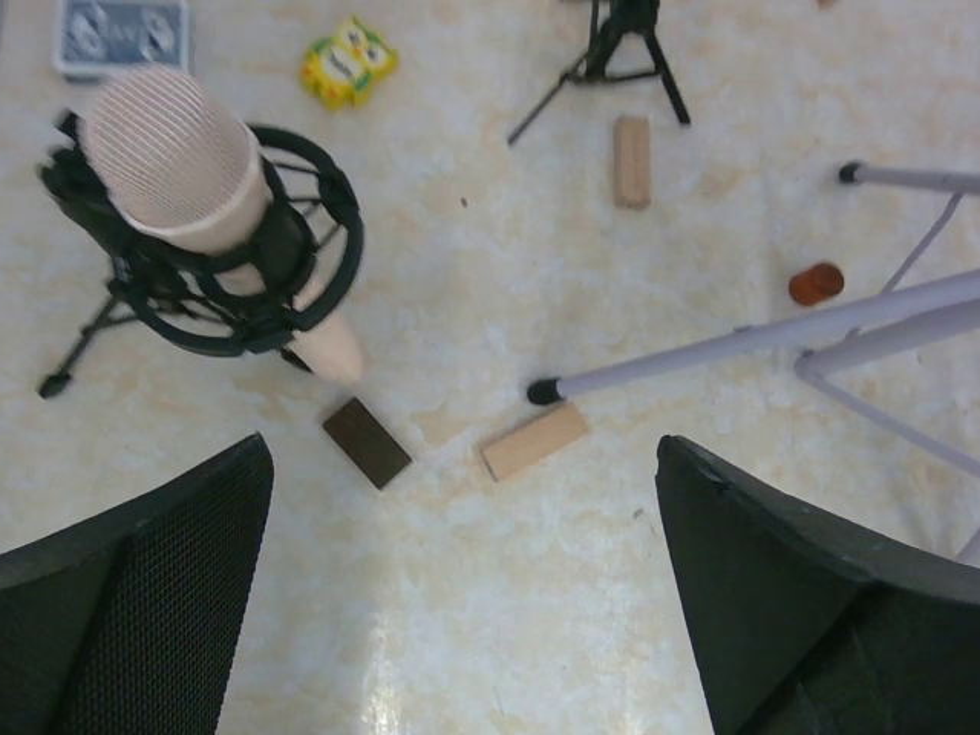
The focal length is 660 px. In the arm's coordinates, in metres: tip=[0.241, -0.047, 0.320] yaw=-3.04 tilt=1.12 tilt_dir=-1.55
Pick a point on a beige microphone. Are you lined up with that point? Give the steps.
Beige microphone: at (170, 146)
Going straight down, the gripper lands at: (387, 505)
Gap right in the picture ≈ -0.081 m
Gap up in the picture ≈ 0.091 m
Picture right, in the arm's axes = (cos(yaw), sin(yaw)) = (cos(-3.04), sin(-3.04)) = (-0.995, -0.101)
Picture up, in the arm's axes = (-sin(yaw), cos(yaw)) = (0.101, -0.995)
Move = gap right · picture right + gap up · picture up = -0.081 · (-0.995, -0.101) + 0.091 · (0.101, -0.995) = (0.090, -0.082) m
Target = tip + move = (0.241, -0.047) + (0.090, -0.082) = (0.331, -0.129) m
Length of the move = √(0.090² + (-0.082)²) = 0.122 m
Lined up (within 0.02 m)? 0.122 ≥ 0.02, so no
